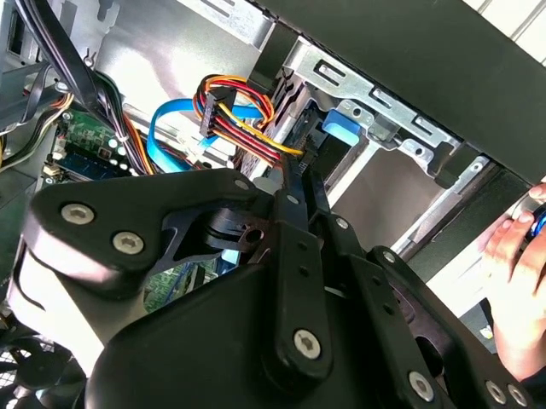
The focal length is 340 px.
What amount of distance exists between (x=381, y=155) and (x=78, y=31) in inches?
9.08

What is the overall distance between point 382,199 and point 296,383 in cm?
19.7

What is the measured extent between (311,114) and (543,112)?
9.2 centimetres

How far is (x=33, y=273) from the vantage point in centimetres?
7.2

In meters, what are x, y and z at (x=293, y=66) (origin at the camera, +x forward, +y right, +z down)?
(0.127, 0.008, -0.051)

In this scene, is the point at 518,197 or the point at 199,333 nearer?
the point at 199,333

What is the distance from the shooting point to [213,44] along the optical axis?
277 mm

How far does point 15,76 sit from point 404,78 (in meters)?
0.224

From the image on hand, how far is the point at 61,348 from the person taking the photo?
0.337 metres

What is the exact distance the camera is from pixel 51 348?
33.6cm

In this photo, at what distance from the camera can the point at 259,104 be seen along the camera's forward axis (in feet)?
0.658

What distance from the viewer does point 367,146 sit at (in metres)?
0.157

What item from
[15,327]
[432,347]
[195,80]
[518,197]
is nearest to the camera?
[432,347]

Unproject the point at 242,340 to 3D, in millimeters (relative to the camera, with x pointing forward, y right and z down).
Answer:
(70, -6, 29)

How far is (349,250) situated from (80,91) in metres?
0.167

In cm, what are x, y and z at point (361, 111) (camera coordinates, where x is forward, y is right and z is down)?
(14.5, 3.8, -3.9)

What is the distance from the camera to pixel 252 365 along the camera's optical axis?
0.066 metres

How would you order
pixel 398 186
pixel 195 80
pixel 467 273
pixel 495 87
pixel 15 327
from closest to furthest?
pixel 495 87
pixel 398 186
pixel 195 80
pixel 15 327
pixel 467 273

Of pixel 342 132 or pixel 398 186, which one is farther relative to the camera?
pixel 398 186

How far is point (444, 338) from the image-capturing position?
3.79 inches

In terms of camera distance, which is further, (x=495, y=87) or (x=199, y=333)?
(x=495, y=87)

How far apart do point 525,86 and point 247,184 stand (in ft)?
0.361

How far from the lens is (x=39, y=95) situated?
8.56 inches
